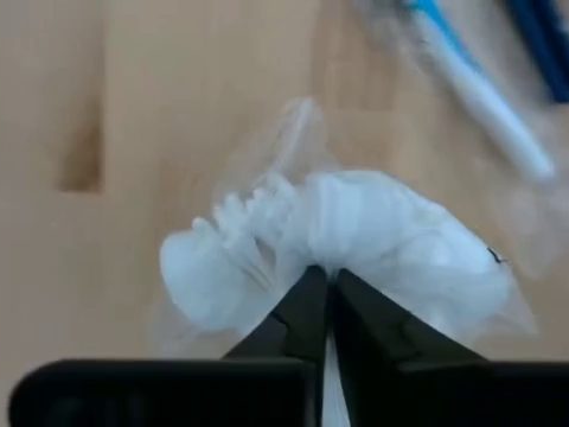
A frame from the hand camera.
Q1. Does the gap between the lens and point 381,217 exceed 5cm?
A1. yes

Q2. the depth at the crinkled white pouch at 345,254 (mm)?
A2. 107mm

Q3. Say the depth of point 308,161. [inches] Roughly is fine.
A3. 5in

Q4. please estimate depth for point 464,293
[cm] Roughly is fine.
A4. 11cm

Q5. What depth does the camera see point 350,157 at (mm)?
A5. 120mm

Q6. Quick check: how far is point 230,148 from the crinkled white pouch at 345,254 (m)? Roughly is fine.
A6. 0.05m

